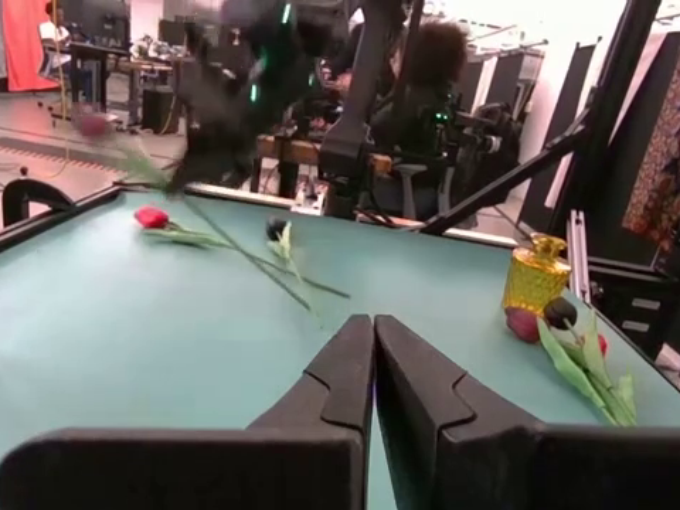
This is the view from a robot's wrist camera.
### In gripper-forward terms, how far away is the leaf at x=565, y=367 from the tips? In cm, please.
Approximately 28.9 cm.

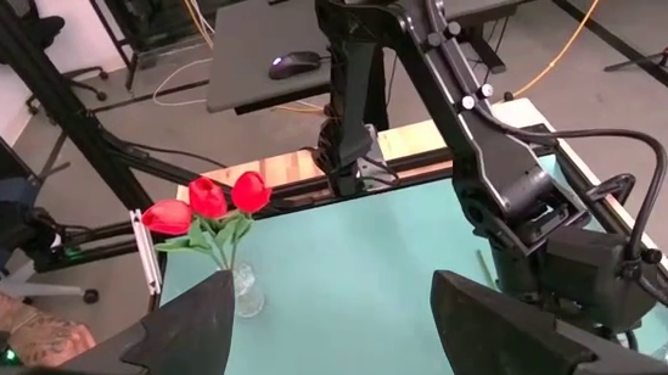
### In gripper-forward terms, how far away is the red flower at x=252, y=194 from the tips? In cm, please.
Approximately 25.3 cm.

